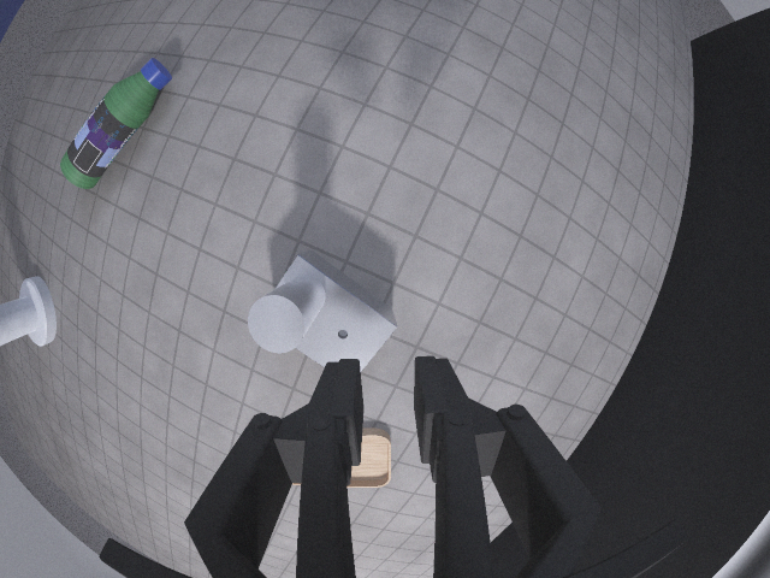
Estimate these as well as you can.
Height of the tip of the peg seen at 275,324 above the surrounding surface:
2.4 in
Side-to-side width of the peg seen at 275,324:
1.0 in
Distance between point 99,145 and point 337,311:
10.0 in
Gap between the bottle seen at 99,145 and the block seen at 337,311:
7.8 in
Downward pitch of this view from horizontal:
79°
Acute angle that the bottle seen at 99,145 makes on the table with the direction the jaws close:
34°
